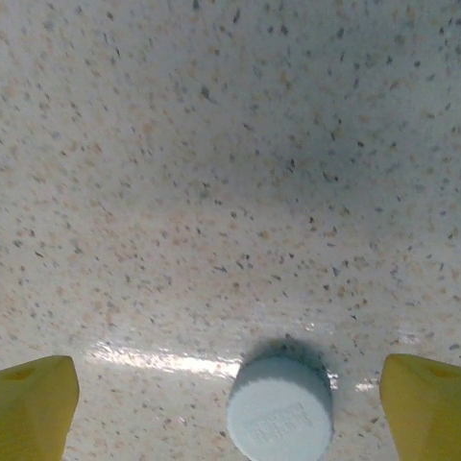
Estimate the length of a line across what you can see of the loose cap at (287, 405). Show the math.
Physical size ≈ 4.0 cm
Opposite edges: (227, 405), (331, 405)
Apparent size = 331 - 227 = 104 px
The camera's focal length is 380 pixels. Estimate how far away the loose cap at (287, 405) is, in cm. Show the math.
Depth = focal length * physical size / apparent size = 380 * 4.0 / 104 = 14.6 cm
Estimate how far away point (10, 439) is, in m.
0.07
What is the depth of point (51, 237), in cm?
16.9
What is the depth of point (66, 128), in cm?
15.7
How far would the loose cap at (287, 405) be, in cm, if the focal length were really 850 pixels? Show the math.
Depth = focal length * physical size / apparent size = 850 * 4.0 / 104 = 32.7 cm
